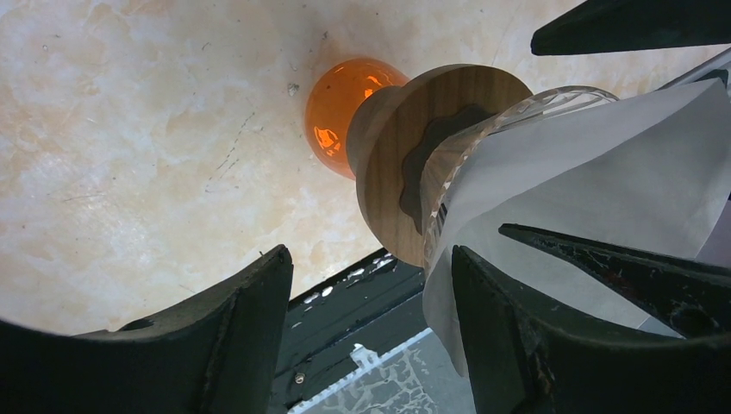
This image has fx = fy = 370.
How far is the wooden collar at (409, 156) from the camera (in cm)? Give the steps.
True size ≈ 7.9 cm
Endpoints: (367, 223), (468, 64)
Apparent size = √((468 - 367)² + (223 - 64)²) = 188 px
Distance from the camera = focal length × true size / apparent size = 370 × 7.9 / 188 = 15.5 cm
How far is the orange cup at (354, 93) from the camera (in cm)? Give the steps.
True size ≈ 8.3 cm
Endpoints: (319, 159), (374, 58)
Apparent size = √((374 - 319)² + (159 - 58)²) = 115 px
Distance from the camera = focal length × true size / apparent size = 370 × 8.3 / 115 = 26.7 cm
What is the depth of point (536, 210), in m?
0.147
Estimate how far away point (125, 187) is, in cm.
25.3
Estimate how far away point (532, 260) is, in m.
0.151
